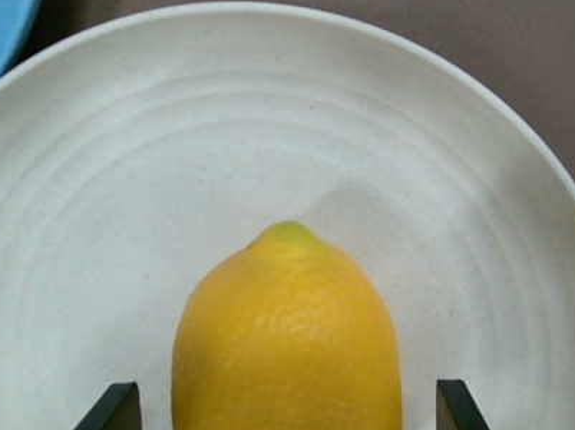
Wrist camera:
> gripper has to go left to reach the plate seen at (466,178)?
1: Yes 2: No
2: No
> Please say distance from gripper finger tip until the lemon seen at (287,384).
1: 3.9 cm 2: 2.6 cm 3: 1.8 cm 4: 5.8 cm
1: 3.9 cm
